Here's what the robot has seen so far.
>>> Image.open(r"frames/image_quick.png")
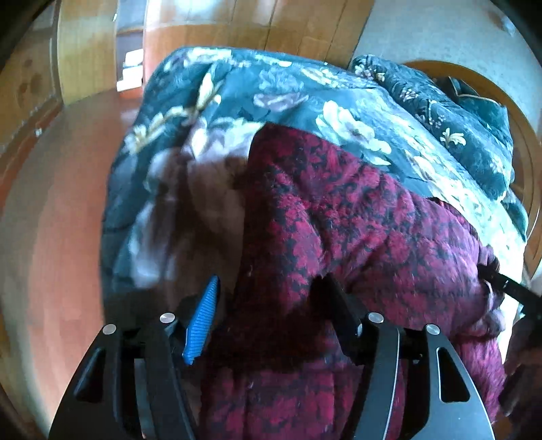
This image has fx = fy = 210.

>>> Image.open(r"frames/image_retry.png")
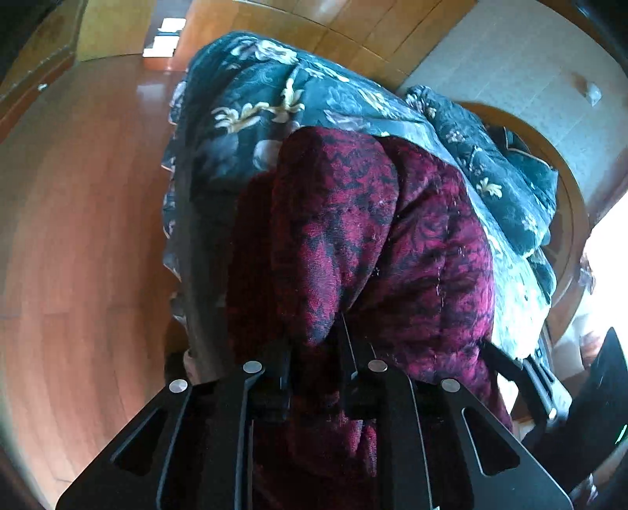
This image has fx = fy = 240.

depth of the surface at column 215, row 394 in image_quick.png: 8.2 cm
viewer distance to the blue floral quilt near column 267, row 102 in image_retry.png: 33.7 cm
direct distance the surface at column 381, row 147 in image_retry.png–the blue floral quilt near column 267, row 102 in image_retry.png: 30.6 cm
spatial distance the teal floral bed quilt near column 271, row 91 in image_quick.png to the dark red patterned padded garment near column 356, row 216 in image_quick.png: 38.1 cm
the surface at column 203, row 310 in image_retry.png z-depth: 19.5 cm
